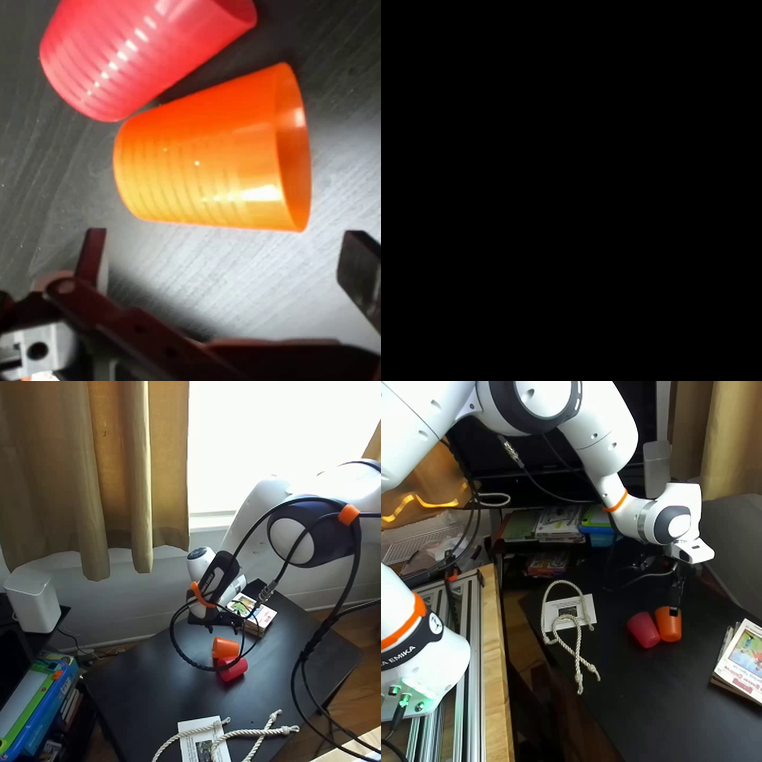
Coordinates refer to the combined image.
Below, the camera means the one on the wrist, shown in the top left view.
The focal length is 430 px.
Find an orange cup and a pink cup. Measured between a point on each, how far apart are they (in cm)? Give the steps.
Orange cup: at (205, 162), depth ≈ 17.7 cm
Pink cup: at (134, 50), depth ≈ 18.0 cm
Gap across the image ≈ 5.6 cm
Depth gap = 18.0 − 17.7 = 0.3 cm
Distance = √(gap across the image² + depth gap²) = √(5.6² + 0.3²) = 5.6 cm
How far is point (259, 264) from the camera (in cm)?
27.0
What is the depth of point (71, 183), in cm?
29.3
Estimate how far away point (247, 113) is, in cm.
16.6
